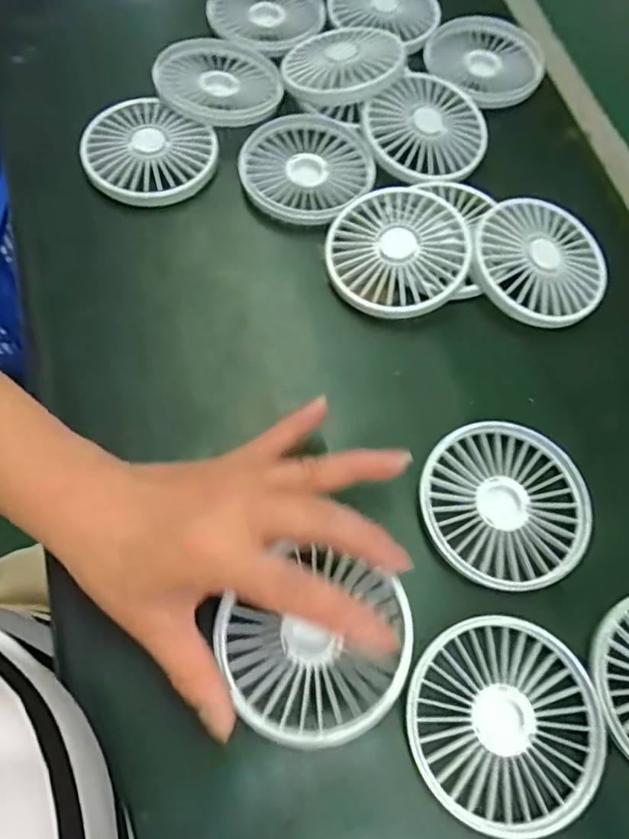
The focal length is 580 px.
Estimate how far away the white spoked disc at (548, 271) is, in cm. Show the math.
Edge pixels: (473, 263), (606, 263)
True size ≈ 8.4 cm
Apparent size = 606 - 473 = 133 px
Distance from the camera = focal length × true size / apparent size = 580 × 8.4 / 133 = 36.6 cm
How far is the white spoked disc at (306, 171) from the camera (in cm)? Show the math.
Edge pixels: (238, 170), (376, 170)
True size ≈ 9.6 cm
Apparent size = 376 - 238 = 138 px
Distance from the camera = focal length × true size / apparent size = 580 × 9.6 / 138 = 40.3 cm
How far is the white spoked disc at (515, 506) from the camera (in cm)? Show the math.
Edge pixels: (420, 508), (592, 509)
True size ≈ 9.2 cm
Apparent size = √((592 - 420)² + (509 - 508)²) = 172 px
Distance from the camera = focal length × true size / apparent size = 580 × 9.2 / 172 = 31.0 cm
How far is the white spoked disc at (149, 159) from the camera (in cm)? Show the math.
Edge pixels: (79, 152), (219, 152)
True size ≈ 9.6 cm
Apparent size = 219 - 79 = 140 px
Distance from the camera = focal length × true size / apparent size = 580 × 9.6 / 140 = 39.8 cm
